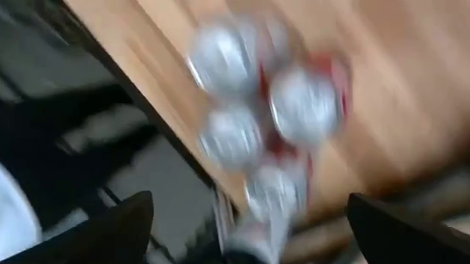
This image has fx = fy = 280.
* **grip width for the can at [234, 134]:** 6.3 cm
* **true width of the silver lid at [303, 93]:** 5.1 cm
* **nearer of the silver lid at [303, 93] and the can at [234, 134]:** The silver lid
